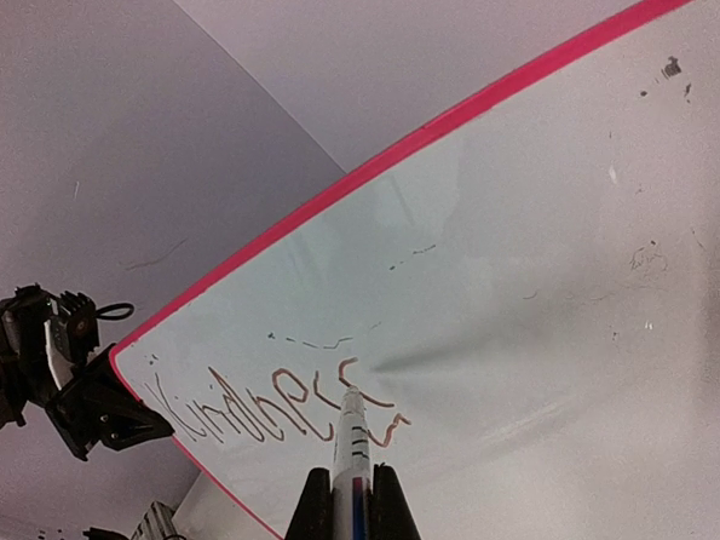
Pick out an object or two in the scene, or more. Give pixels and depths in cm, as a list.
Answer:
- white marker (352, 446): 11.5 cm

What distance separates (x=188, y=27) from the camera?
65.7 cm

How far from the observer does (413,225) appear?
5.33 inches

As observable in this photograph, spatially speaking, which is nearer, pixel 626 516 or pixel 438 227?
pixel 438 227

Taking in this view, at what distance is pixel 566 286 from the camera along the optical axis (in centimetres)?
12.5

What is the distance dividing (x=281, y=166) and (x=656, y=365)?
75.7 centimetres

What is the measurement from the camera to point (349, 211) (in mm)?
141

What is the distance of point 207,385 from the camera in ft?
0.763

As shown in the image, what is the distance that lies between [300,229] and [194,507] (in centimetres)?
65.7

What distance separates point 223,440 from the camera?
0.261 metres

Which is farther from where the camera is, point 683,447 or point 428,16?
point 428,16

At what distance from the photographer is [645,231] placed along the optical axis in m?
0.107

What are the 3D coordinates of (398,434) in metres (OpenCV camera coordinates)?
(0.019, 0.078, 0.187)

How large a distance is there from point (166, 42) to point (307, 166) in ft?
1.242

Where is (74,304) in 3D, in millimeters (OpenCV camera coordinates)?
(-217, 26, 266)

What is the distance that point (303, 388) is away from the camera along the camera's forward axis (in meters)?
0.197

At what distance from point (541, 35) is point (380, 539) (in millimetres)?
503

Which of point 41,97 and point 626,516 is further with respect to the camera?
point 41,97
